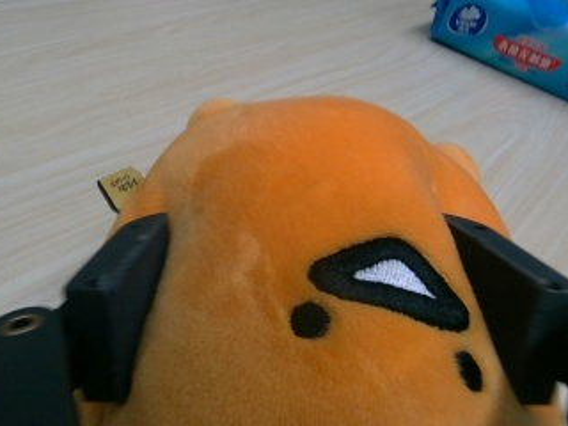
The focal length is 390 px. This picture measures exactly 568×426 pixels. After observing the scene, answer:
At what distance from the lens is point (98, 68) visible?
0.268 meters

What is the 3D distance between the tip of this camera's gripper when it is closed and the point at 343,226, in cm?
4.0

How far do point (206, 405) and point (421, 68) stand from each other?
368mm

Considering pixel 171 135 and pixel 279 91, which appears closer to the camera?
pixel 171 135

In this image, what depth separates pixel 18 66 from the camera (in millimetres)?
253

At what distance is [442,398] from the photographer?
62mm

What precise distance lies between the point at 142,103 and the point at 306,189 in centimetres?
20.8

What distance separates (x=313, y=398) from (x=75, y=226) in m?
0.154

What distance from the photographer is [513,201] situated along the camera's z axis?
0.806 feet

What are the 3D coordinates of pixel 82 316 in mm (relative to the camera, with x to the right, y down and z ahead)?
(-33, 17, 61)

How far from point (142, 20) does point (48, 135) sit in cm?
17.8

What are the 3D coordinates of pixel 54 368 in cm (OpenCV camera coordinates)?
(-3.2, 2.2, 5.1)

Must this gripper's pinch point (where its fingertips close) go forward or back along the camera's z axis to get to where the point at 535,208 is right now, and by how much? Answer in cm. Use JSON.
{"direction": "forward", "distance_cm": 13.1}

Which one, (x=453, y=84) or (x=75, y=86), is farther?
(x=453, y=84)

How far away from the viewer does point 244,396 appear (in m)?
0.060

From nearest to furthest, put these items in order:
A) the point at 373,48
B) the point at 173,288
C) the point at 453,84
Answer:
the point at 173,288 < the point at 453,84 < the point at 373,48

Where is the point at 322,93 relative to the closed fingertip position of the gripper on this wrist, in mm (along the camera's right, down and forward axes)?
(24, -98, 183)

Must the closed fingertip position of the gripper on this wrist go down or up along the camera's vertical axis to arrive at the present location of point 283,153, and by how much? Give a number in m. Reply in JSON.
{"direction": "up", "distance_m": 0.019}

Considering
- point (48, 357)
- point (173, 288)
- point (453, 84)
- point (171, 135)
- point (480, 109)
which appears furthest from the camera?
point (453, 84)

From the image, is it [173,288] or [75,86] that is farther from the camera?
[75,86]

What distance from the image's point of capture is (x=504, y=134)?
0.302 meters

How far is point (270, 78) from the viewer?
0.299m

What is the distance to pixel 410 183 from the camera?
0.275ft

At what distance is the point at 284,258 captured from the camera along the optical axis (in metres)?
0.071

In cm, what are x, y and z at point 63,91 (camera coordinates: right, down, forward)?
(-14.4, -7.9, 24.2)
